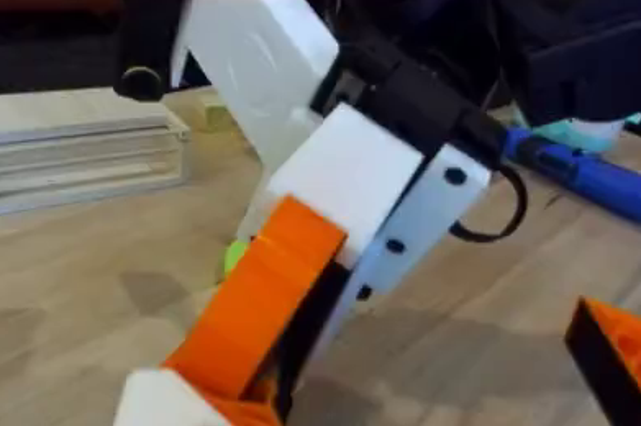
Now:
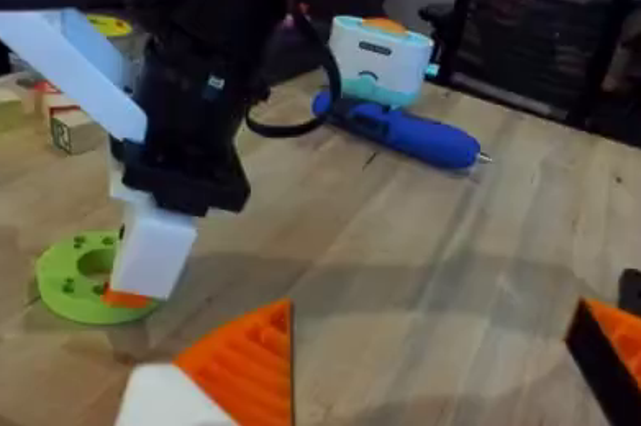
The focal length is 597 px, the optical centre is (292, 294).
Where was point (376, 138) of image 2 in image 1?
[561, 180]
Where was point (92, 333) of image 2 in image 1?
hidden
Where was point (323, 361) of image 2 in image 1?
[476, 388]
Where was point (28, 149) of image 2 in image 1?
[230, 150]
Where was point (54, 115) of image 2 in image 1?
hidden
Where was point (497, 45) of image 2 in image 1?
out of view
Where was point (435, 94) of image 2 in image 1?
[633, 143]
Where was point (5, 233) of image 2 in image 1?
[202, 220]
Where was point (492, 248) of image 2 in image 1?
out of view
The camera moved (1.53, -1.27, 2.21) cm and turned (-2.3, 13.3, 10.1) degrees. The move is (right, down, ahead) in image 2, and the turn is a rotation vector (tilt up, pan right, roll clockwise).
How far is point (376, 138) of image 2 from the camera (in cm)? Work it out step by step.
In image 1: (561, 180)
Lens distortion: small
With the camera's turn undone = (561, 180) rotated by (2.3, -13.3, -10.1) degrees = (386, 132)
Disparity in x = 386 − 376 = 10 px
Pixels from centre = 386 − 292 = 94 px
Depth = (focal length × move right − pixels from centre × move ahead) ÷ disparity = (597 × 1.53 − 94 × 2.21) ÷ 10 = (913.41 − 207.74) ÷ 10 = 705.67 ÷ 10 = 70.6 cm
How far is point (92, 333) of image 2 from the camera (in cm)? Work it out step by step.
In image 1: hidden, so can't triangulate
Estimated depth ≈ 39.1 cm
